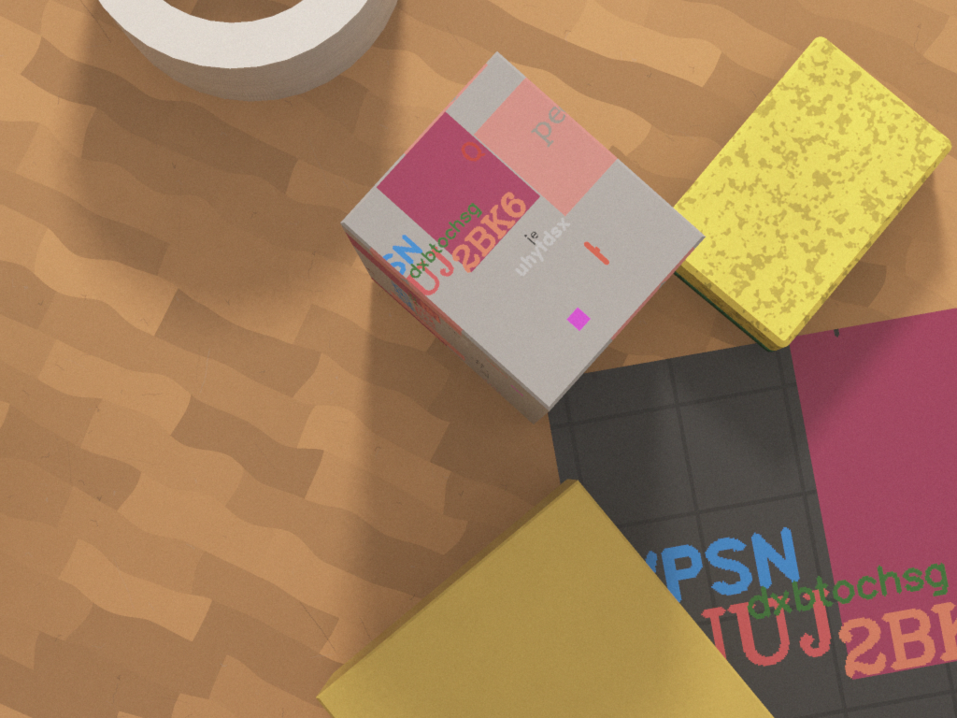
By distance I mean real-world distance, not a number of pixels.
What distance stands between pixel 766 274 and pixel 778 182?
0.099 ft

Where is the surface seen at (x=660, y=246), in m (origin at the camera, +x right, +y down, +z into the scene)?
(0.048, -0.030, 0.446)

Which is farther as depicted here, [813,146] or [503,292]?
[813,146]

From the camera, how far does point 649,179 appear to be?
1.905ft

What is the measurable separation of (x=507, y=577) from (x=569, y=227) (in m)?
0.119

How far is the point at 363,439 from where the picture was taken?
0.575 m

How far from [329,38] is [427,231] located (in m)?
0.118

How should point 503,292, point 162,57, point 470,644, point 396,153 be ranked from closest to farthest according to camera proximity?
point 503,292 → point 470,644 → point 162,57 → point 396,153

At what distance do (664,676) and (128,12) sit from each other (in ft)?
0.868

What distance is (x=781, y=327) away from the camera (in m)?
0.551

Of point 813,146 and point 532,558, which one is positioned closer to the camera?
point 532,558

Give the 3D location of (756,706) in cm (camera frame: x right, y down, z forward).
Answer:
(8.3, 10.3, 50.6)

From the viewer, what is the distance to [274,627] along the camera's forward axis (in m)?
0.571

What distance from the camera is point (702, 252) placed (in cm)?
55.2

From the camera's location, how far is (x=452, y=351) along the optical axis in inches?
22.72

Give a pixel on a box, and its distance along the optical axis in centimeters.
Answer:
(517, 237), 44.6 centimeters

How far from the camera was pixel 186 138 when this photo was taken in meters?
0.582

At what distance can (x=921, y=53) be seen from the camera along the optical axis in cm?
58.3
